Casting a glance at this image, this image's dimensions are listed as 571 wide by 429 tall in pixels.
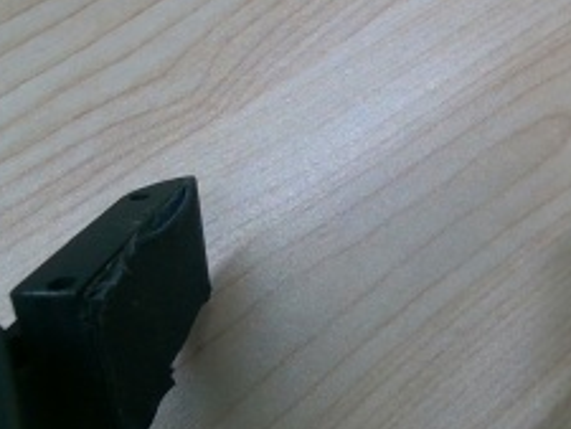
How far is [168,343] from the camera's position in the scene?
8.1cm

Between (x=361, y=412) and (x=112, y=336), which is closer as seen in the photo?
(x=112, y=336)

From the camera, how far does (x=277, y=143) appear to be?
0.117 meters

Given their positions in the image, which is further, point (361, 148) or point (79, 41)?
point (79, 41)

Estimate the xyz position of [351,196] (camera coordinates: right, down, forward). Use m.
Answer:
(0.013, -0.004, 0.110)

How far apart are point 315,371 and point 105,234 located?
0.140 ft

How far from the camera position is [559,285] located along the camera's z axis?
0.095 metres

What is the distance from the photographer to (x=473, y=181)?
0.351ft

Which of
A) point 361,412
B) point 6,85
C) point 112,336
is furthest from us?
point 6,85

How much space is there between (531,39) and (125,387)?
109 mm

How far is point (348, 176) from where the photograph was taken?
4.39 inches

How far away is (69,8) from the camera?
14.1cm

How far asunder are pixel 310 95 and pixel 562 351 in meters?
0.073

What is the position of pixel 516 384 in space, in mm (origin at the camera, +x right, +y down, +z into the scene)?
(40, 30, 90)

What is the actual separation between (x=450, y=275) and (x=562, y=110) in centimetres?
4.6

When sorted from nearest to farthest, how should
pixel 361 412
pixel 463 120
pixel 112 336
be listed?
1. pixel 112 336
2. pixel 361 412
3. pixel 463 120

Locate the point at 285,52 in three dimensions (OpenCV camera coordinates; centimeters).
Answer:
(0.1, -3.7, 12.7)

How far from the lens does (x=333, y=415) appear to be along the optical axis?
0.305ft

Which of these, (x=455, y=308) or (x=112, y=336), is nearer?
(x=112, y=336)

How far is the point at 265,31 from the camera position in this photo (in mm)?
131

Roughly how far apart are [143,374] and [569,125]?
9.4cm

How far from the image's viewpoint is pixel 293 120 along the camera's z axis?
4.69 inches
